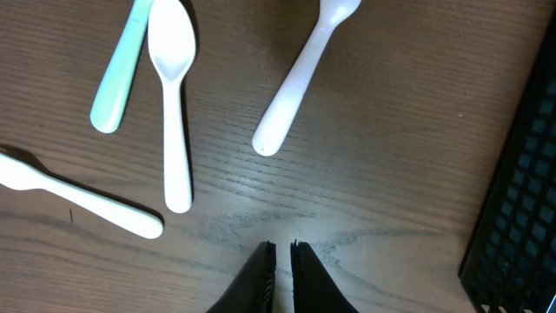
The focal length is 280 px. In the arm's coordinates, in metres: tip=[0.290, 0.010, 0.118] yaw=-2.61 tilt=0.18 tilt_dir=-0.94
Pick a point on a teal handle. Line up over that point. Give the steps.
Teal handle: pixel (110, 99)
Spot straight below the gripper: (282, 153)
Gap right in the image ≈ -0.126 m
Gap up in the image ≈ 0.040 m
Image right, in the arm's axes = (cos(yaw), sin(yaw)) = (cos(-2.61), sin(-2.61)) = (-0.862, -0.507)
Image up, in the arm's axes = (-sin(yaw), cos(yaw)) = (0.507, -0.862)
Move = gap right · image right + gap up · image up = -0.126 · (-0.862, -0.507) + 0.040 · (0.507, -0.862) = (0.129, 0.029) m
Target = tip + move = (0.290, 0.010) + (0.129, 0.029) = (0.419, 0.039) m
Distance to move = √(0.129² + 0.029²) = 0.132 m
Lined up before the move (within 0.02 m)? 0.132 ≥ 0.02, so no
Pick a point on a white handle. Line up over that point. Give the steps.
White handle: pixel (176, 165)
Spot straight below the gripper: (282, 153)
Gap right in the image ≈ -0.082 m
Gap up in the image ≈ -0.010 m
Image right, in the arm's axes = (cos(yaw), sin(yaw)) = (cos(-2.61), sin(-2.61)) = (-0.862, -0.507)
Image up, in the arm's axes = (-sin(yaw), cos(yaw)) = (0.507, -0.862)
Move = gap right · image right + gap up · image up = -0.082 · (-0.862, -0.507) + (-0.010) · (0.507, -0.862) = (0.066, 0.050) m
Target = tip + move = (0.290, 0.010) + (0.066, 0.050) = (0.356, 0.060) m
Distance to move = √(0.066² + 0.050²) = 0.083 m
Lined up before the move (within 0.02 m)? 0.083 ≥ 0.02, so no
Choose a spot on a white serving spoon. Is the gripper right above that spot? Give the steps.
White serving spoon: pixel (274, 124)
Spot straight below the gripper: (282, 153)
Gap right in the image ≈ -0.006 m
Gap up in the image ≈ 0.023 m
Image right, in the arm's axes = (cos(yaw), sin(yaw)) = (cos(-2.61), sin(-2.61)) = (-0.862, -0.507)
Image up, in the arm's axes = (-sin(yaw), cos(yaw)) = (0.507, -0.862)
Move = gap right · image right + gap up · image up = -0.006 · (-0.862, -0.507) + 0.023 · (0.507, -0.862) = (0.017, -0.017) m
Target = tip + move = (0.290, 0.010) + (0.017, -0.017) = (0.307, -0.007) m
Distance to move = √(0.017² + (-0.017)²) = 0.024 m
Lined up (within 0.02 m)? 0.024 ≥ 0.02, so no
